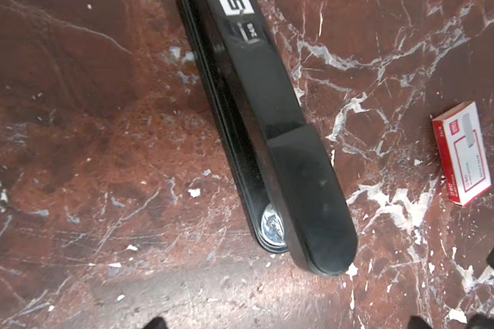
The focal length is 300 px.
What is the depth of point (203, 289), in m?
0.182
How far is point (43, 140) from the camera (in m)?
0.145
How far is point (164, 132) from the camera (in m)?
0.167
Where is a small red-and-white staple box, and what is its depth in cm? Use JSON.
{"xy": [457, 125], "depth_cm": 24.2}
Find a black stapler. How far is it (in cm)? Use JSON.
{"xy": [298, 215], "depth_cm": 13.0}
